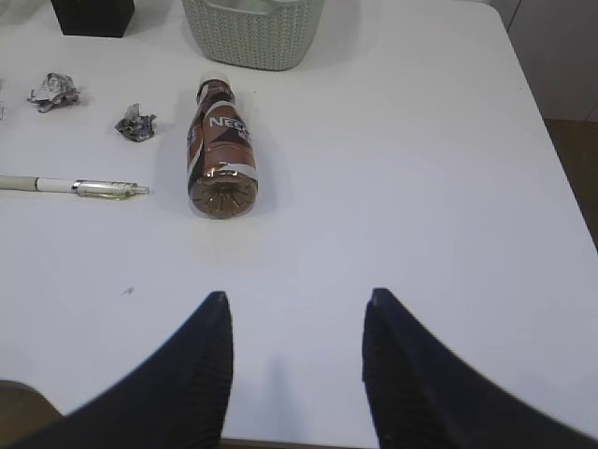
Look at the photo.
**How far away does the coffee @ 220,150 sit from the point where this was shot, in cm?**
about 37 cm

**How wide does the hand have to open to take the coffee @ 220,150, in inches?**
about 2 in

